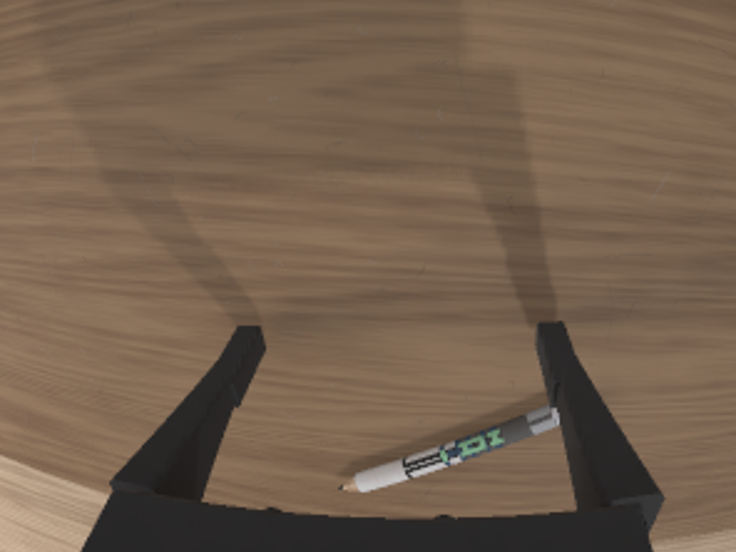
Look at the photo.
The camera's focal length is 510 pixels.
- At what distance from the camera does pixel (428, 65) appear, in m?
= 0.136
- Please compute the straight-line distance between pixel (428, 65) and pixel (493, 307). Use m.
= 0.083
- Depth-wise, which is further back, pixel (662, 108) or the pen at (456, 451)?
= pen at (456, 451)
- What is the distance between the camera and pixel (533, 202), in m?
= 0.151
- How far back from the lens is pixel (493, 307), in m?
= 0.170
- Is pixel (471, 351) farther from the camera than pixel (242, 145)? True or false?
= true
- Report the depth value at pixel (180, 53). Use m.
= 0.144
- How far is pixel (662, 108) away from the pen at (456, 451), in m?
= 0.149
